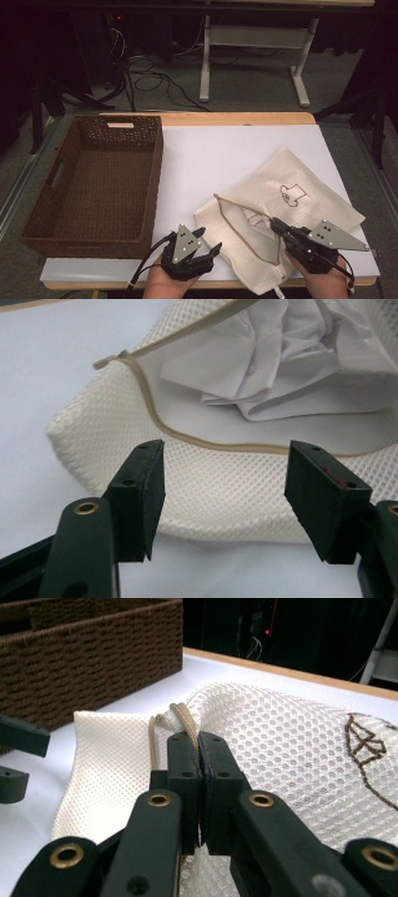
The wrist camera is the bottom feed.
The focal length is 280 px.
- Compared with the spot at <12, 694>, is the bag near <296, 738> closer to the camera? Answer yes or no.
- yes
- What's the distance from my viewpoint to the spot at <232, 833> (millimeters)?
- 78mm
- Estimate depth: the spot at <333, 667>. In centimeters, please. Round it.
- 167cm
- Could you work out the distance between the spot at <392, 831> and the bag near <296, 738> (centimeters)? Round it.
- 8cm
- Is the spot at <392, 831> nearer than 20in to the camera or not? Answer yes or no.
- yes
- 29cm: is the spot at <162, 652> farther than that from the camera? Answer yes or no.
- yes
